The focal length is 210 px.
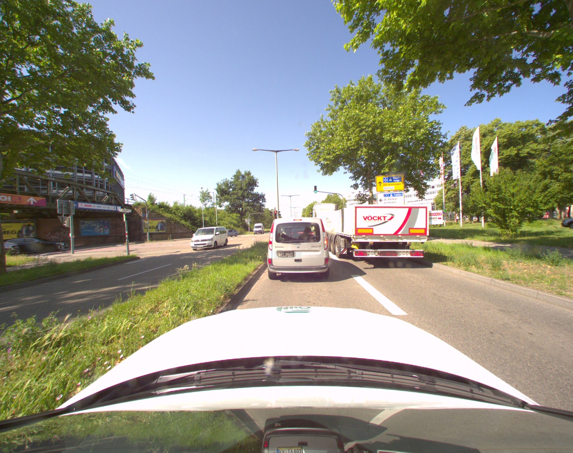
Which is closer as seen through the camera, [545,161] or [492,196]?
[492,196]

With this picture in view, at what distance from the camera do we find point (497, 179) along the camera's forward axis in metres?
14.1

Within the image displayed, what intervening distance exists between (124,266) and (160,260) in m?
1.86

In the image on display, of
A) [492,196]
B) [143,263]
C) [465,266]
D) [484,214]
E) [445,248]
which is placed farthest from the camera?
[484,214]

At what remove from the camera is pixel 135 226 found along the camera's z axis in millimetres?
38069

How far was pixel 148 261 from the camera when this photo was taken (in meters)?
12.0

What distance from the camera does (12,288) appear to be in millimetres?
6932

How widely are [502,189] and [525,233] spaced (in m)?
5.30

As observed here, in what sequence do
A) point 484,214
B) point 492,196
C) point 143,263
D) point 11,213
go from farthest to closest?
point 11,213 → point 484,214 → point 492,196 → point 143,263

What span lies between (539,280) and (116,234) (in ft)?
156

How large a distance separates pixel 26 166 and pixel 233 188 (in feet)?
212

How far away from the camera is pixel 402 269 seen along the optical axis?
7256 millimetres

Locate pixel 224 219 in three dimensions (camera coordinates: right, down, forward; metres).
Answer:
(-19.04, -1.72, 61.93)

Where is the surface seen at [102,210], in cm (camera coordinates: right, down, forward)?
(-2891, -217, 3290)

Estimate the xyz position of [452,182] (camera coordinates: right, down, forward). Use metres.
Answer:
(37.20, -9.59, 49.12)

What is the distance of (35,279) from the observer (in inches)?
304

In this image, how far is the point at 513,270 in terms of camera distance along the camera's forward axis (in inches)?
230

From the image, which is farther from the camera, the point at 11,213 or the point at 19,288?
the point at 11,213

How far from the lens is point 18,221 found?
30633mm

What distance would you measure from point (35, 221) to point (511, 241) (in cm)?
5412

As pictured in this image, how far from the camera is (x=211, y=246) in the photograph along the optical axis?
694 inches

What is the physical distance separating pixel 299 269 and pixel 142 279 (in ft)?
17.5

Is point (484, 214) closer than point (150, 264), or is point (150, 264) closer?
point (150, 264)
